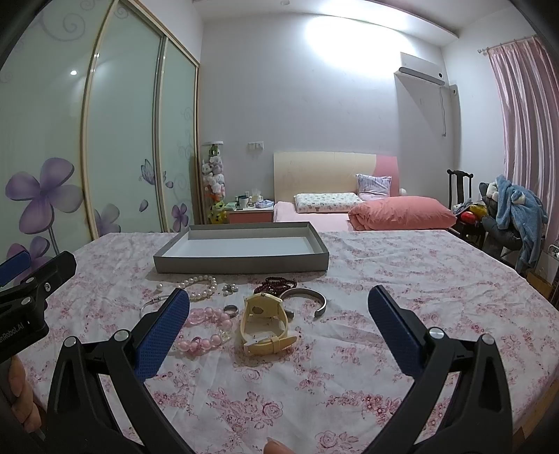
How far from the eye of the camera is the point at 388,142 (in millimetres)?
2196

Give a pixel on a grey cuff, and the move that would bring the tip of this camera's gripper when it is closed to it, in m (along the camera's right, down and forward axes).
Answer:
[307,297], offset (0.040, 0.065, 0.168)

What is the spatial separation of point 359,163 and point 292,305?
7.459ft

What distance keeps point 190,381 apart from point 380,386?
177 mm

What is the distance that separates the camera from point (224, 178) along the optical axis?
2.35 meters

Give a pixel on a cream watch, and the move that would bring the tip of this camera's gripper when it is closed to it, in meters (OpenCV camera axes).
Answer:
(266, 323), offset (-0.017, 0.082, 0.116)

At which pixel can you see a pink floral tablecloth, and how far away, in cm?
[419,297], 26.3 cm

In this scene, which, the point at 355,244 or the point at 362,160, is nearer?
the point at 355,244

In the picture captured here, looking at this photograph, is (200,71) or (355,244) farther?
(200,71)

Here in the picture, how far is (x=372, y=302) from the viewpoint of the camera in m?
0.10

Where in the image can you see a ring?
(231, 309)

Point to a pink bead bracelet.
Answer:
(206, 328)

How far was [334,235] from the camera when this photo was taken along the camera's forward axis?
54.4 centimetres

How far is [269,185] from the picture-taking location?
2.37 metres

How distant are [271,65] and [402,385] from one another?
273.8 centimetres

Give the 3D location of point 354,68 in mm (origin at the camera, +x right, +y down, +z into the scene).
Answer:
(908, -1909, 1959)

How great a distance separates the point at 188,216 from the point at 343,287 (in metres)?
2.07

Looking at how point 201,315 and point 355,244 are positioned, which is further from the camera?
point 355,244

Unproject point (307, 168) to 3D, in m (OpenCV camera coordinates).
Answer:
(0.308, -0.631, 2.252)

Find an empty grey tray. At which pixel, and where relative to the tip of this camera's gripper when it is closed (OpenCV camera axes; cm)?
(241, 264), offset (-6.5, 2.7, 22.8)

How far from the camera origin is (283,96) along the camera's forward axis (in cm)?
209.4

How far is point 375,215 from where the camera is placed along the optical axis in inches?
47.39

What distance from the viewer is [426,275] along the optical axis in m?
0.32
